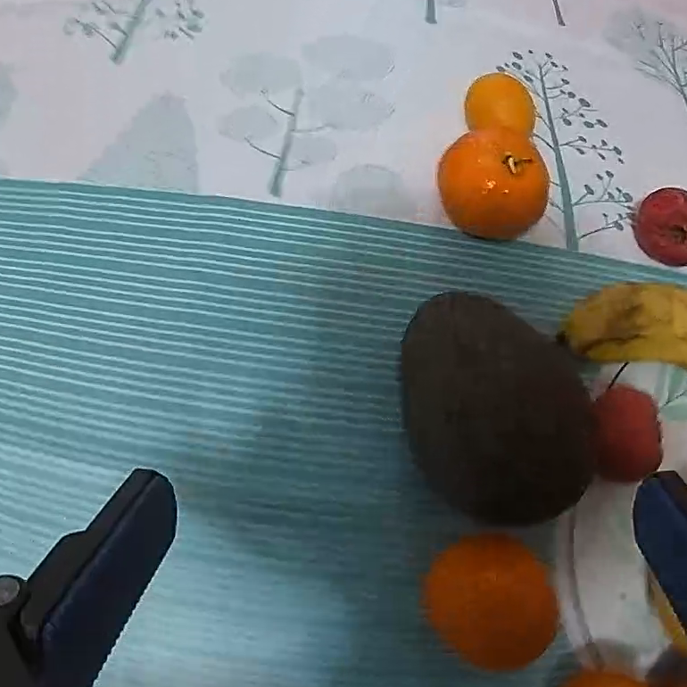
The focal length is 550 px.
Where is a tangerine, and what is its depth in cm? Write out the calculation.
Location: (492, 180)
Opposite edges: (437, 183), (549, 183)
Apparent size = 549 - 437 = 112 px
True size ≈ 4.3 cm
Distance = focal length · true size / apparent size = 550 · 4.3 / 112 = 21.1 cm
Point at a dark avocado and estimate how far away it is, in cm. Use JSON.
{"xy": [498, 417], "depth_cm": 14.4}
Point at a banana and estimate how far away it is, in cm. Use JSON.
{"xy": [626, 321], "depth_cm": 19.1}
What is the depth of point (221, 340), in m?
0.19
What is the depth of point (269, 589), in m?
0.16
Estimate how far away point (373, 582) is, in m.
0.17
